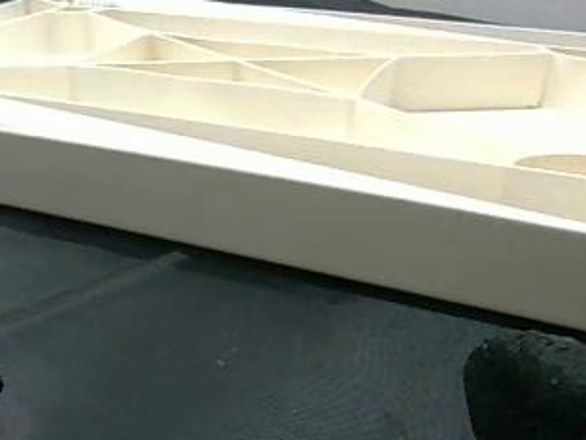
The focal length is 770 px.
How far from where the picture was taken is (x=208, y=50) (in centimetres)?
48.3

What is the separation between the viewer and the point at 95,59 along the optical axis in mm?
473

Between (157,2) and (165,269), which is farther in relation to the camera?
(157,2)

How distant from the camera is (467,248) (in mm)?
266

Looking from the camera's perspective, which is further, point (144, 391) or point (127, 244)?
point (127, 244)

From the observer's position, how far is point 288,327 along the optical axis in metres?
0.260

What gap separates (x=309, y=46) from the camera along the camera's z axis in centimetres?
54.1

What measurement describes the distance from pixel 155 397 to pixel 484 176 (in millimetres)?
157

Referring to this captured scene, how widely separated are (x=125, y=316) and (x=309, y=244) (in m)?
0.072

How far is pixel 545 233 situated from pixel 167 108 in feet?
0.719

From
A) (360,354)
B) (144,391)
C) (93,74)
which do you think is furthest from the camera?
(93,74)

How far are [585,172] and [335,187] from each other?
108 millimetres

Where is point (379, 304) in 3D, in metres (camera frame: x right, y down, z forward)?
(0.030, 0.030, 0.279)

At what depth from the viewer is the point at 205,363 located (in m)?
0.237

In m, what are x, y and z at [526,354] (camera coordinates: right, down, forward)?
(0.027, 0.016, 0.093)

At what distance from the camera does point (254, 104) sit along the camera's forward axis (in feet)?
1.314

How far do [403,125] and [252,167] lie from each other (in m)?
0.099

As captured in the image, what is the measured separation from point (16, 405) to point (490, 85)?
1.184 ft

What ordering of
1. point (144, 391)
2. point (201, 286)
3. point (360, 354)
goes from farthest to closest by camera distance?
point (201, 286) > point (360, 354) > point (144, 391)

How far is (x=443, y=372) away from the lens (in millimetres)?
241

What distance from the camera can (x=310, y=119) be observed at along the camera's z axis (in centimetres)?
38.9

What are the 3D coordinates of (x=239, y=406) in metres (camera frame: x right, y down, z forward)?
(-0.015, 0.054, 0.218)

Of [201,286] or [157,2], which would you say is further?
[157,2]
